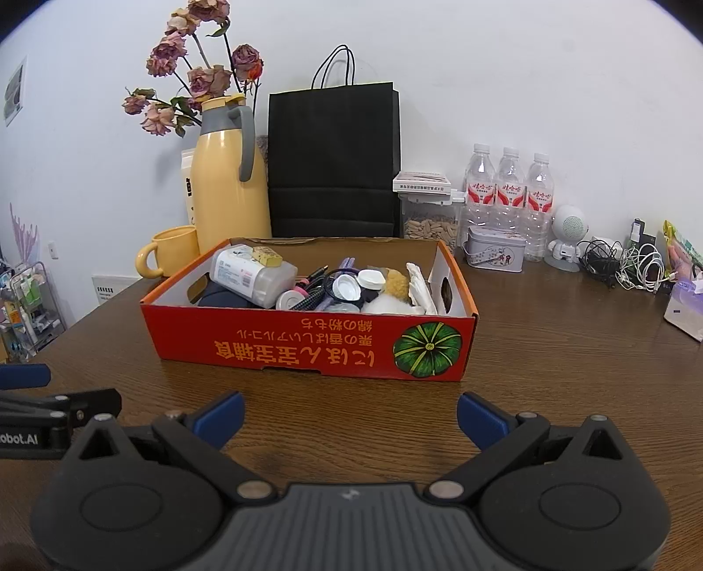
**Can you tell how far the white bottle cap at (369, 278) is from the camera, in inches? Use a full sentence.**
The estimated depth of the white bottle cap at (369, 278) from the camera is 13.0 in.

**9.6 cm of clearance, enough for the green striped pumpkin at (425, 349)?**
Yes.

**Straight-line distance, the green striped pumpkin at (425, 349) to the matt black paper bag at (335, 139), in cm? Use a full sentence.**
A string stretched from the green striped pumpkin at (425, 349) to the matt black paper bag at (335, 139) would measure 45.1 cm.

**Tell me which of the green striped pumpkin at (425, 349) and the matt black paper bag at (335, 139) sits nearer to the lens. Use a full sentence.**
Checking the green striped pumpkin at (425, 349) against the matt black paper bag at (335, 139), the one with less depth is the green striped pumpkin.

